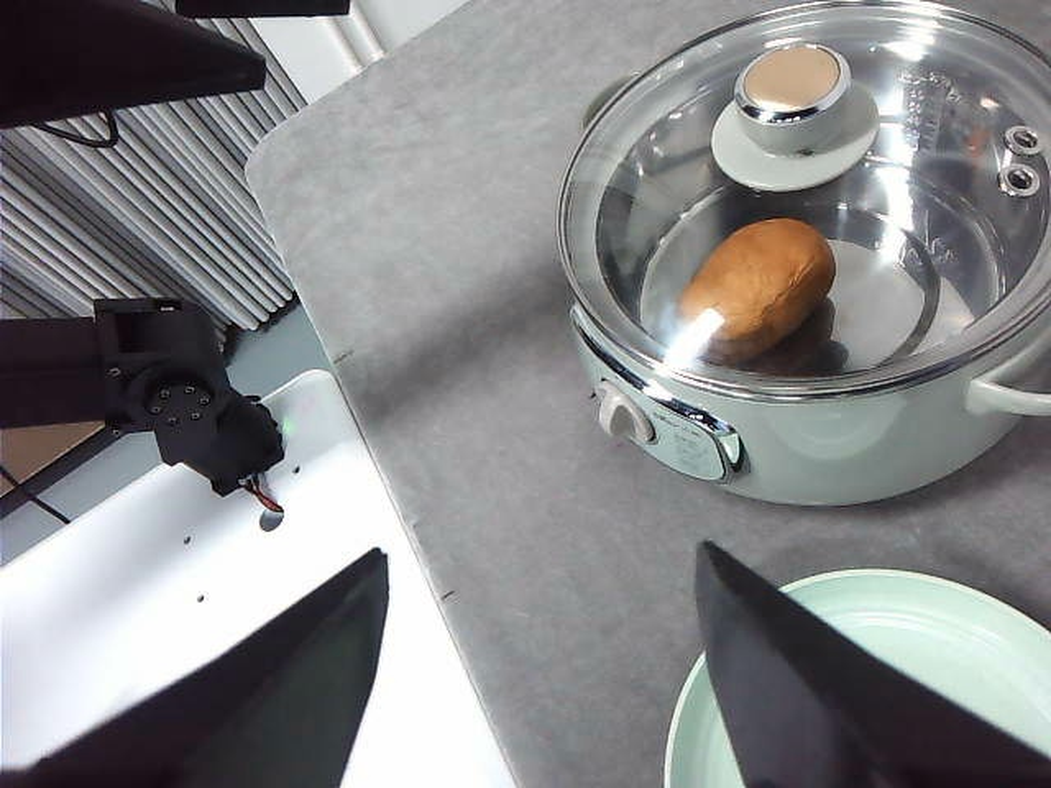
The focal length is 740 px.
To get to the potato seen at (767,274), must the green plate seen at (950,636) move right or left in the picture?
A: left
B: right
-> A
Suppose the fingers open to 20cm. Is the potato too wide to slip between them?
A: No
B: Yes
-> A
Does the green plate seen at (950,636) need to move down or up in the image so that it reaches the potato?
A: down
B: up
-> B
